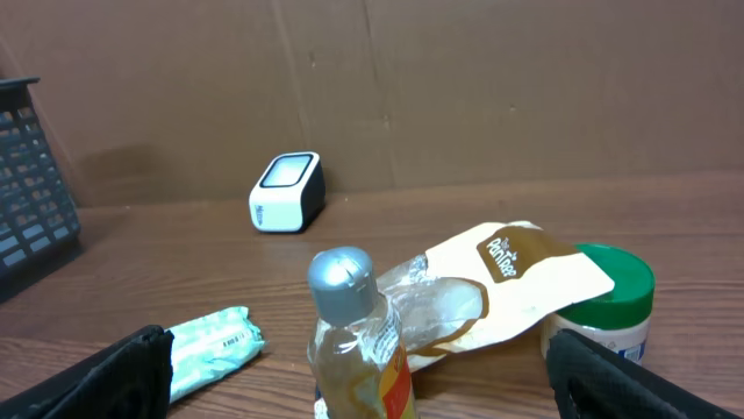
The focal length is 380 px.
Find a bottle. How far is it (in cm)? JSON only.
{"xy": [355, 348], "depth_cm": 17.6}
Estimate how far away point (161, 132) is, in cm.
74.7
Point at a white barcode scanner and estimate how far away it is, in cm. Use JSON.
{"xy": [287, 193], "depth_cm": 54.9}
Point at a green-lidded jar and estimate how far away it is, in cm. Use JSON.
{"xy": [608, 318], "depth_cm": 22.8}
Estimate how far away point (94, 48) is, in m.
0.700
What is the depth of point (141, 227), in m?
0.706
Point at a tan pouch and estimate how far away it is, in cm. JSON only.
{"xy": [502, 275], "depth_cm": 28.6}
